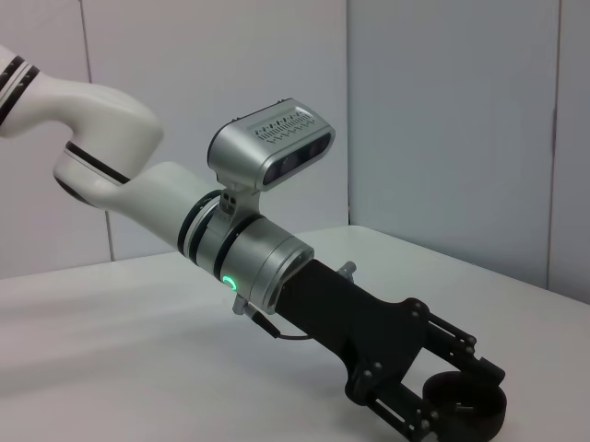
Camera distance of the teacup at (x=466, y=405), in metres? 0.390 metres
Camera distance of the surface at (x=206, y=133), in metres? 0.838 metres
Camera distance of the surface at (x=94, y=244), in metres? 0.803 metres
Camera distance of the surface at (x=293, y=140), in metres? 0.357 metres
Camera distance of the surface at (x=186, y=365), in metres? 0.492 metres
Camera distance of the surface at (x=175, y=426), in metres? 0.399 metres
